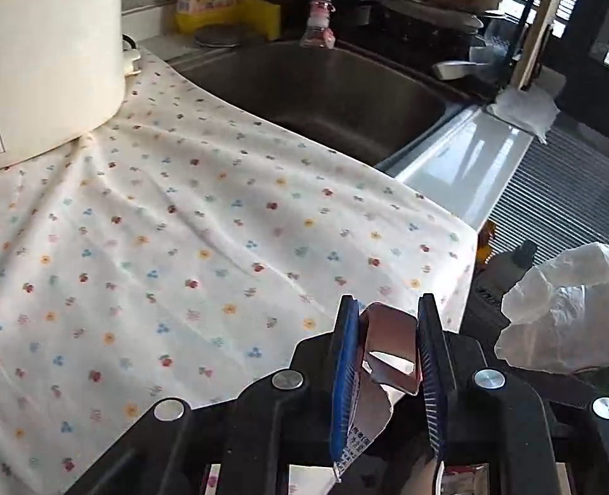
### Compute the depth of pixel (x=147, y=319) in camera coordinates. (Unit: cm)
22.4 cm

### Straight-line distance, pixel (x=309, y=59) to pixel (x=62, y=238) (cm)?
48.5 cm

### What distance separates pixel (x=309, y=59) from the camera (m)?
0.585 m

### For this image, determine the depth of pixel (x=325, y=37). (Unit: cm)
46.5 cm

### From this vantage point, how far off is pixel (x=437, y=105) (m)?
0.506 m

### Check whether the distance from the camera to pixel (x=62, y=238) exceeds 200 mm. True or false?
true

